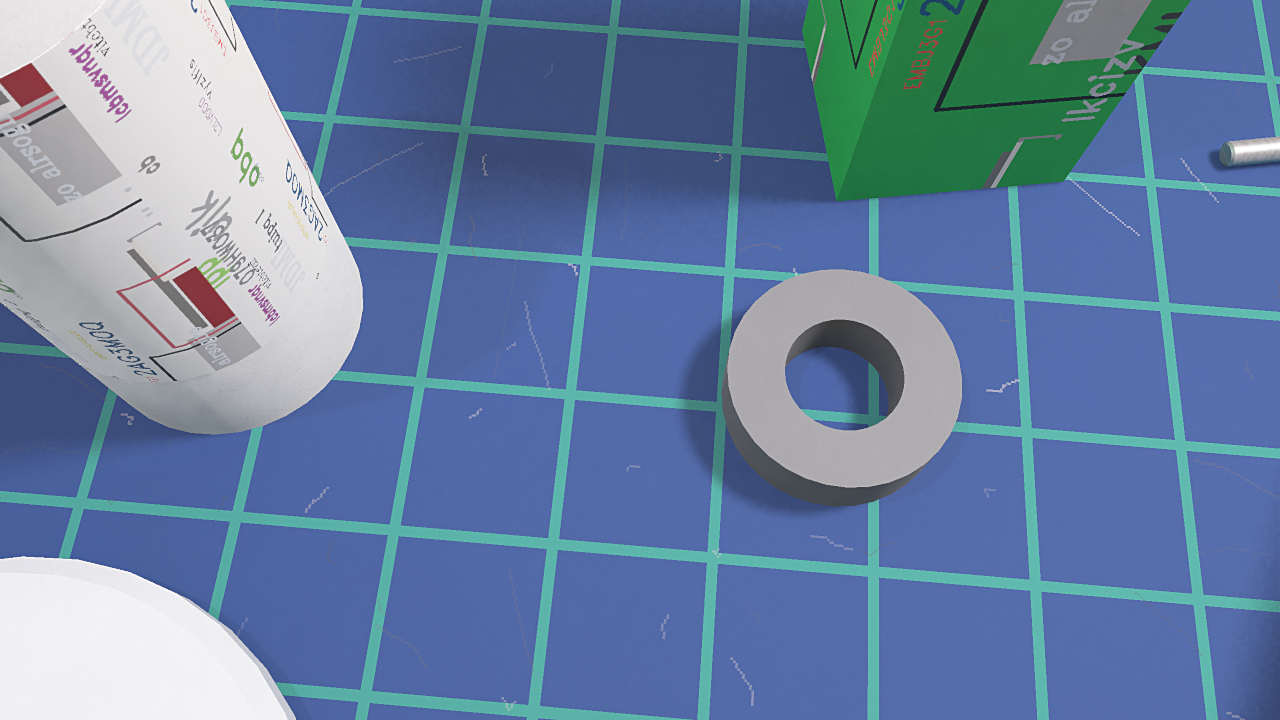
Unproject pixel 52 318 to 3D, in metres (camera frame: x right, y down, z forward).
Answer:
(-0.125, -0.009, 0.226)

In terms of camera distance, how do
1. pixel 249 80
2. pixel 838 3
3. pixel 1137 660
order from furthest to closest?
1. pixel 838 3
2. pixel 1137 660
3. pixel 249 80

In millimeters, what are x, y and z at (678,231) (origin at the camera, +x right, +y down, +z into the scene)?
(12, -39, 322)

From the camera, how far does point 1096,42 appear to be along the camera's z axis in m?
0.266

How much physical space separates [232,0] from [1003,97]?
0.812 feet

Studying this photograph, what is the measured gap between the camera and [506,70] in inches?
13.56

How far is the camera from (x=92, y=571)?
26.6 cm

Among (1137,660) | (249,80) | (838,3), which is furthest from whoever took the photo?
(838,3)

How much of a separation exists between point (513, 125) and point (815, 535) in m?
0.157

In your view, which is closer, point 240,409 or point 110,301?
point 110,301

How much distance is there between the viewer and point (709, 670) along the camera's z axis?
27.3cm

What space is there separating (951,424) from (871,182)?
0.081 metres

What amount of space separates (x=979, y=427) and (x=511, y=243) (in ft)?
0.479

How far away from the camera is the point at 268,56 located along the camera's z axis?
1.133ft

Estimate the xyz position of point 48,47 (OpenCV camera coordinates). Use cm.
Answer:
(-9.0, -4.8, 16.2)

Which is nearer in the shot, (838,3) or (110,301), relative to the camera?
(110,301)

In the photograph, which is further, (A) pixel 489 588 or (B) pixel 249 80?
(A) pixel 489 588

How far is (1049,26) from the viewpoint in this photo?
258 millimetres

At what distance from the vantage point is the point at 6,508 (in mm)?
288

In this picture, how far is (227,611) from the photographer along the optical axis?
0.278 metres

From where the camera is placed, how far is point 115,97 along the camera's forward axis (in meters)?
0.178

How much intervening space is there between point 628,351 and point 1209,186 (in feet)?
0.619
